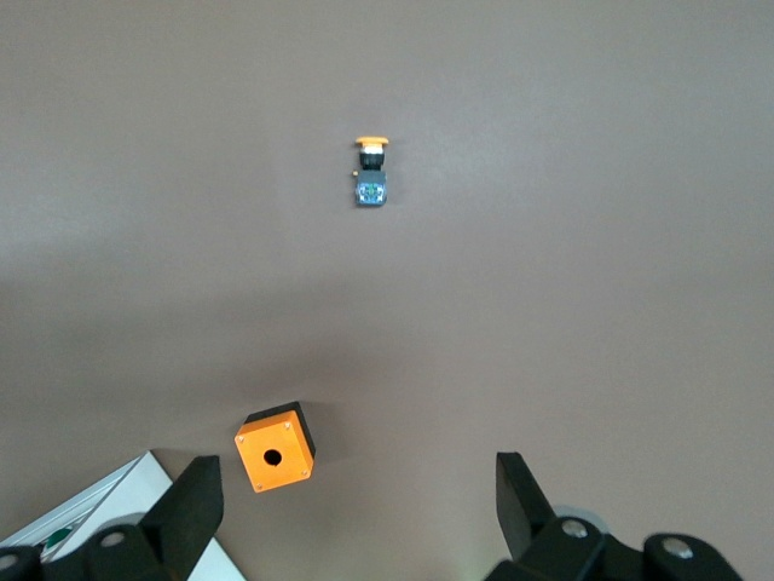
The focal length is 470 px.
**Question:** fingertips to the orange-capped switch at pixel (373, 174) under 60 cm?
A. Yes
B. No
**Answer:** A

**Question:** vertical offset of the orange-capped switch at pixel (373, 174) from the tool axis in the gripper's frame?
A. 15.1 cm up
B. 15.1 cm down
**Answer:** A

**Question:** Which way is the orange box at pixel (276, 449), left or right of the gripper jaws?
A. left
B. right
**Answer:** A

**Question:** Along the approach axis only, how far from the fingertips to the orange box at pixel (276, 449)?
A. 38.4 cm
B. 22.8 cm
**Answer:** A

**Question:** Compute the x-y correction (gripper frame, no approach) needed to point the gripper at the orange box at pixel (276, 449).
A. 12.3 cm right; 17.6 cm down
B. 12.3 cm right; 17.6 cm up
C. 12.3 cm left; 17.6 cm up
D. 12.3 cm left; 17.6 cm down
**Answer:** D

